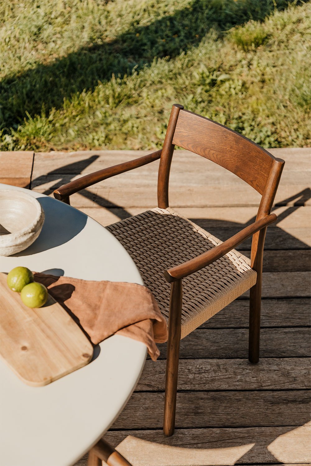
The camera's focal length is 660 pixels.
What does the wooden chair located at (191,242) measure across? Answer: 0.6 m
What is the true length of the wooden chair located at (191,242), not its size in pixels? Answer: 0.9 m
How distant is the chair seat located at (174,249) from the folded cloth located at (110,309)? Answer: 0.5 m
